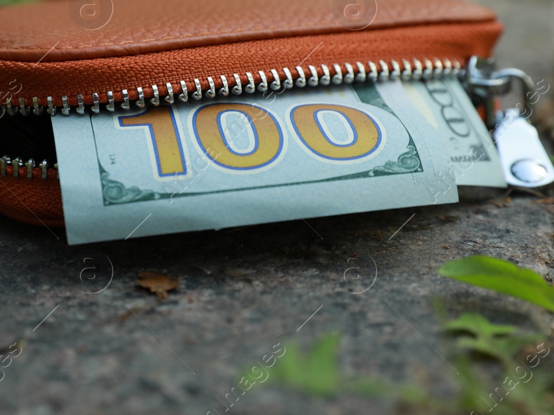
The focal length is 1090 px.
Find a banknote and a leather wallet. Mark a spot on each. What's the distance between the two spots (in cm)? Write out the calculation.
Banknote: at (248, 161), depth ≈ 18.5 cm
Leather wallet: at (155, 62), depth ≈ 18.8 cm
Offset in the image plane ≈ 2.3 cm
Depth offset = 18.8 - 18.5 = 0.3 cm
Total distance = sqrt(offset in the image plane^2 + depth offset^2) = sqrt(2.3^2 + 0.3^2) = 2.3 cm
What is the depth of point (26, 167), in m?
0.187
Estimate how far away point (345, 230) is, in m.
0.192
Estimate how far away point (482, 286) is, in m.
0.166
